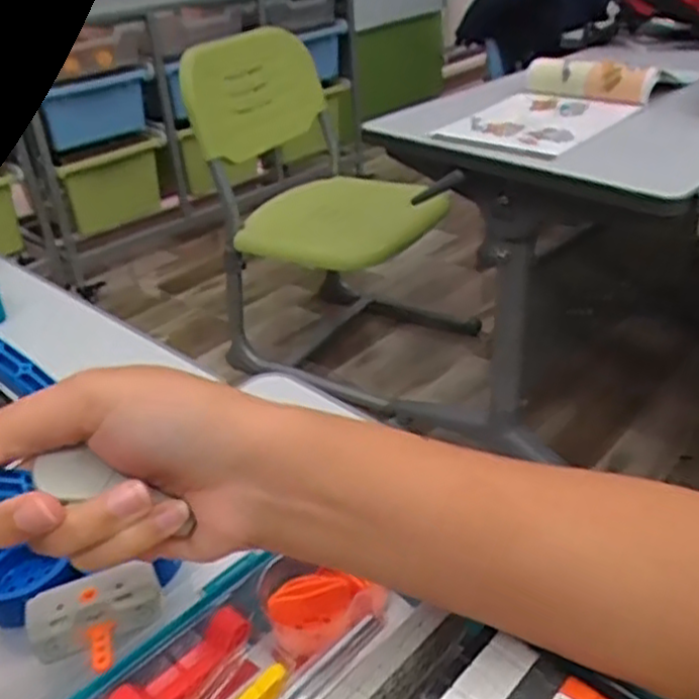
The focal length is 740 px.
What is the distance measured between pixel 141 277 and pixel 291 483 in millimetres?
1946

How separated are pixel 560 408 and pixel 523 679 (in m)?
1.207

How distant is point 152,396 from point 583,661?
0.188 metres

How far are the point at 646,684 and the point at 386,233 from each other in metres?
1.191

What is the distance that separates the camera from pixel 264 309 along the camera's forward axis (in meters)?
1.863

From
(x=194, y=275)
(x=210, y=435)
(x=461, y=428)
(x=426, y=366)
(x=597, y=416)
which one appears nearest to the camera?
(x=210, y=435)

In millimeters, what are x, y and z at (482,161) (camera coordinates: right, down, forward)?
(158, -224, 880)

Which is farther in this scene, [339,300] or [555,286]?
[339,300]

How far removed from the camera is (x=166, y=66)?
66.54 inches

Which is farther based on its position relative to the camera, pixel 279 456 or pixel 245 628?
pixel 245 628

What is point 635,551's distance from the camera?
10.60 inches

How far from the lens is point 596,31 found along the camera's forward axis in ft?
4.265

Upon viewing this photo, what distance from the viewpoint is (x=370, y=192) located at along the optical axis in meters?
1.395

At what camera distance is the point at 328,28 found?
2040 mm

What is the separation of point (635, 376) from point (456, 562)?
129.8 cm

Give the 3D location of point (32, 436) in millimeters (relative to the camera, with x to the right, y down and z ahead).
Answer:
(-106, 29, 247)

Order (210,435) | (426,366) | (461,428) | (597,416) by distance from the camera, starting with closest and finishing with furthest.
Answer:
(210,435)
(461,428)
(597,416)
(426,366)

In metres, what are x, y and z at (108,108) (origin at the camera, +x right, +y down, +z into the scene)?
(-0.549, -0.549, 1.685)

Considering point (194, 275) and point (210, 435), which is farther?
point (194, 275)

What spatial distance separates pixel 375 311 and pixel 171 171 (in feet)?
2.050

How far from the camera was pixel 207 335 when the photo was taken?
1.847 m

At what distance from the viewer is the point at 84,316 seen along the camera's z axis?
2.059 feet

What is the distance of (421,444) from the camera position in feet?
0.925
